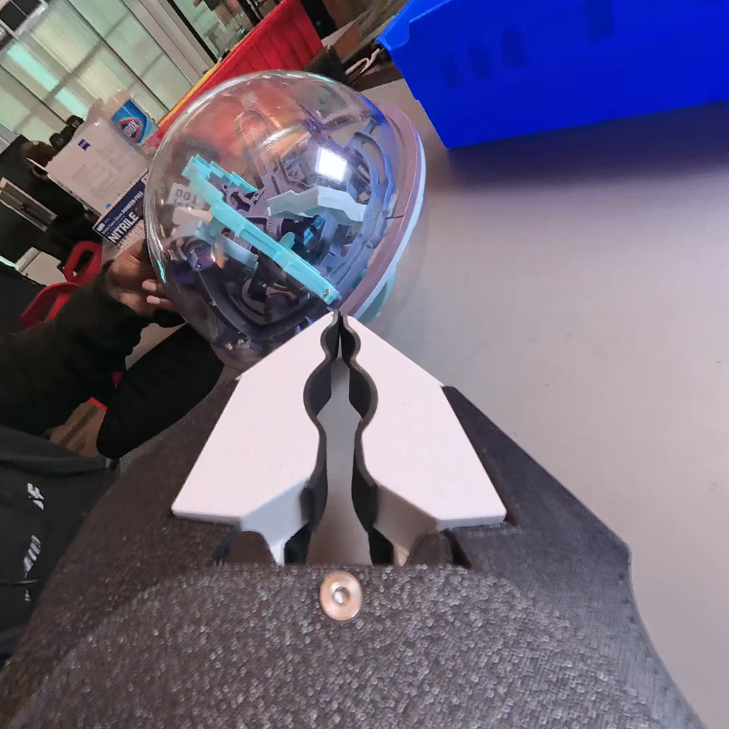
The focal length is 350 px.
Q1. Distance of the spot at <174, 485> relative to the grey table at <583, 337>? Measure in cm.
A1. 17.3 cm

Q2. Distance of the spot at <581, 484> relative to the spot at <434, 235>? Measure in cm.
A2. 19.0 cm

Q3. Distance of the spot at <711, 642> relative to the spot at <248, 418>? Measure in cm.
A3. 14.1 cm

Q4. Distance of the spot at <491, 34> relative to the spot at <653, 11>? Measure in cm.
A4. 8.1 cm

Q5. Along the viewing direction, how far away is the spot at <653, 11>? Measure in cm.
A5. 17.2 cm

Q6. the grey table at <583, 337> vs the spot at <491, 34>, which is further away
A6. the spot at <491, 34>

